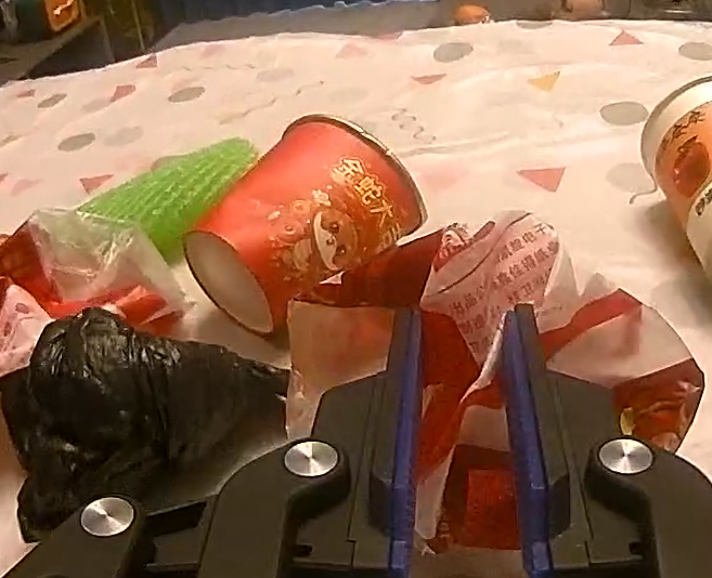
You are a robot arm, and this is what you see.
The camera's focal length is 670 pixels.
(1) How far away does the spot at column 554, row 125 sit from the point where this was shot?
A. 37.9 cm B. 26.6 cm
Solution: A.
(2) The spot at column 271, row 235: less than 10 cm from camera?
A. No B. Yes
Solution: A.
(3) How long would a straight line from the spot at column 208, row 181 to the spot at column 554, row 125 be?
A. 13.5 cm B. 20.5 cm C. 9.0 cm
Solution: B.
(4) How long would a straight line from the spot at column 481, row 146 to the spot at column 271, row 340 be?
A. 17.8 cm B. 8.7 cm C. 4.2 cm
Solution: A.
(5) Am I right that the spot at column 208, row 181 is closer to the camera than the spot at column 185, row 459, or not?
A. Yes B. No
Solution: B.
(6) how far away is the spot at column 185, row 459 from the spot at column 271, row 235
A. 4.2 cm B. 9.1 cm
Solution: B.
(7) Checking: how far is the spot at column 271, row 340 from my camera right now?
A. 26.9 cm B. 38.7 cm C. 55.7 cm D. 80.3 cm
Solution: A.
